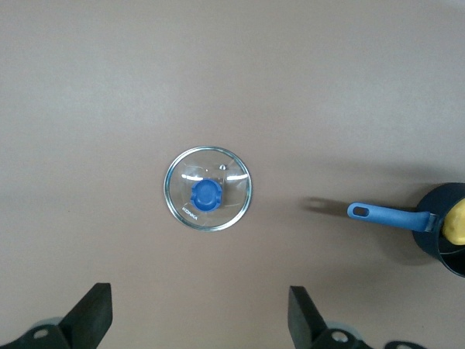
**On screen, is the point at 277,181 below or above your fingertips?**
Above.

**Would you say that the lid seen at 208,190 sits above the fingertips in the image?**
Yes.

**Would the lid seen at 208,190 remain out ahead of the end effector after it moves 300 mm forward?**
Yes.

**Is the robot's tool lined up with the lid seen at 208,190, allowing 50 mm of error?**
Yes.

